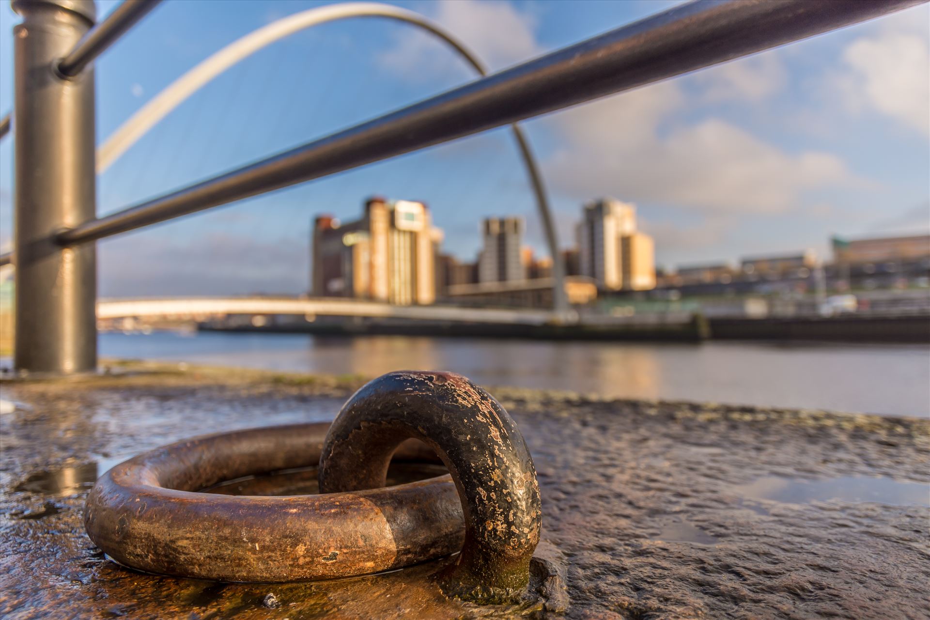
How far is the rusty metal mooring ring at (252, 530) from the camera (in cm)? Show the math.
Opposite edges: (85, 523), (457, 492)
True size ≈ 19.3 cm
Size in the image = √((457 - 85)² + (523 - 492)²) = 373 px
Focal length ≈ 630 px
Distance = focal length · true size / size in the image = 630 · 19.3 / 373 = 32.6 cm
